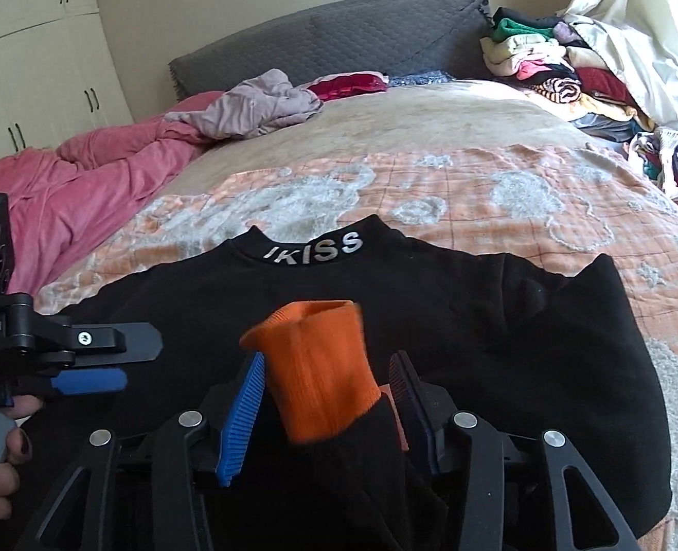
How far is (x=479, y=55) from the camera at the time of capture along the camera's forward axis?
4.475ft

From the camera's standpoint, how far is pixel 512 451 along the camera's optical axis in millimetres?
64

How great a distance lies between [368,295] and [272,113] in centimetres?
97.6

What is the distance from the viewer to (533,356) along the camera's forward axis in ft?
0.478

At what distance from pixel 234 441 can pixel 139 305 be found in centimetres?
26.4

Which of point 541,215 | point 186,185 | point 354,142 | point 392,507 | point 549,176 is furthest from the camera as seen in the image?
point 186,185

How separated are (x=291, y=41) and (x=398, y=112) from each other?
51.77 inches

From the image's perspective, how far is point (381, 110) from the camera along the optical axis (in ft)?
2.938

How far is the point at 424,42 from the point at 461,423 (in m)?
1.968

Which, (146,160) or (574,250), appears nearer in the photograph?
(574,250)

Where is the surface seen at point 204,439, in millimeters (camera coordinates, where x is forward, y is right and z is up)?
(69, -35, -43)

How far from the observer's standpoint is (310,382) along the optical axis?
12.3 cm

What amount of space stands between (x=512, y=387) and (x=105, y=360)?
197 mm

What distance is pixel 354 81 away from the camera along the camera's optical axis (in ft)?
4.392

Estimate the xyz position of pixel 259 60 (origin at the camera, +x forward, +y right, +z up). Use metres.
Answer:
(1.647, -0.497, 1.391)

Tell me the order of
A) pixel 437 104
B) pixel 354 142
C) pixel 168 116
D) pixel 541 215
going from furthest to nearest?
pixel 168 116
pixel 437 104
pixel 354 142
pixel 541 215

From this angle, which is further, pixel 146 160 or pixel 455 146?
pixel 146 160

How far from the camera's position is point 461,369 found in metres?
0.162

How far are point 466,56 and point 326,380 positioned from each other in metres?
1.964

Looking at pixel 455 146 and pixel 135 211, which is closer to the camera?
pixel 455 146

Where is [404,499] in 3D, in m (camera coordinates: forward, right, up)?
(0.117, 0.031, -0.103)

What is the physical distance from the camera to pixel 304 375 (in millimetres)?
123

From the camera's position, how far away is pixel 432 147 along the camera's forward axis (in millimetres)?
518
